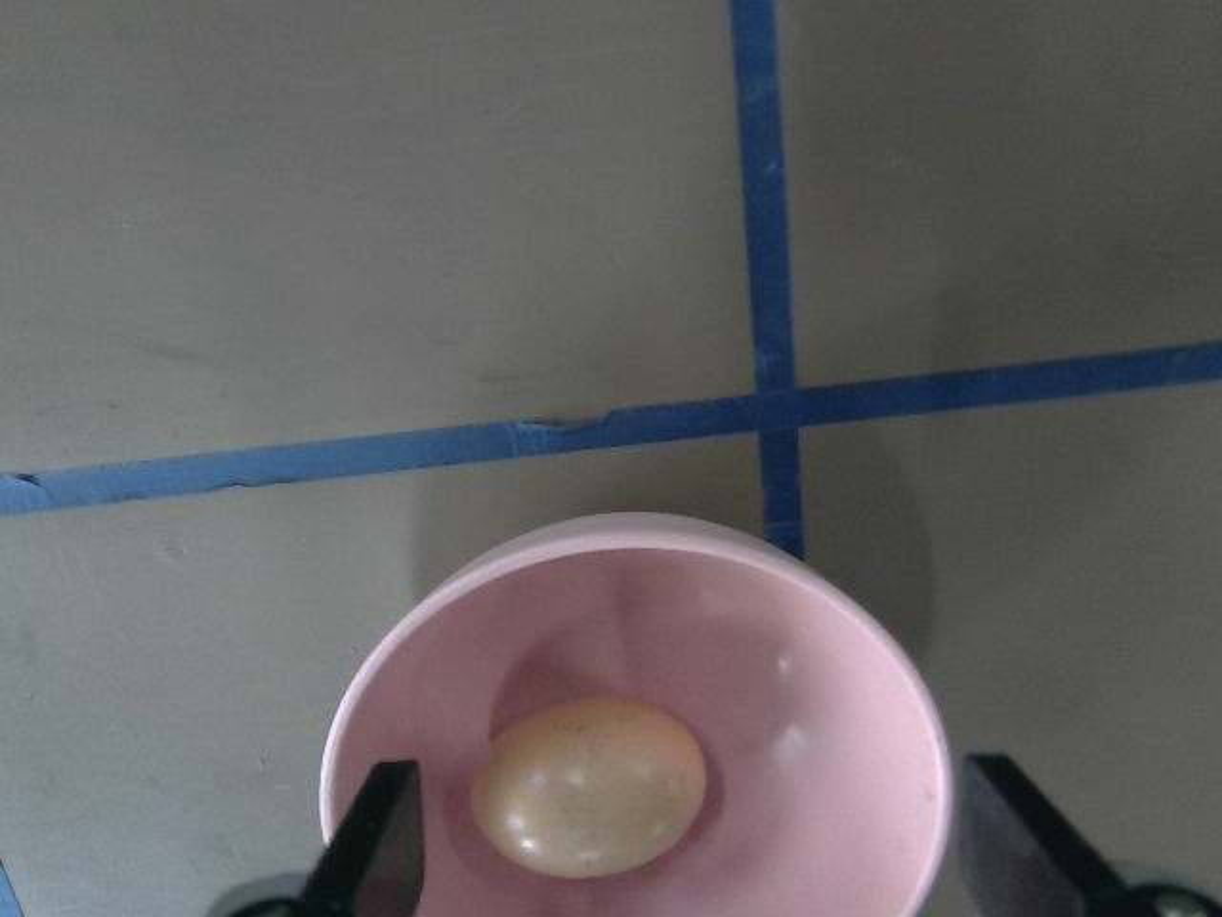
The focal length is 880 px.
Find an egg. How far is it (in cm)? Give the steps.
Position in the image: (592, 784)
Edge pixels: (476, 816), (702, 760)
Span in pixels = sqrt((702 - 476)^2 + (816 - 760)^2) = 233 px
Real span: about 5.8 cm
Depth = focal length * real span / span in pixels = 880 * 5.8 / 233 = 21.9 cm
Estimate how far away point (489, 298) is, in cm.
21.0
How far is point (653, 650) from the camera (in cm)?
23.2
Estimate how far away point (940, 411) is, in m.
0.221
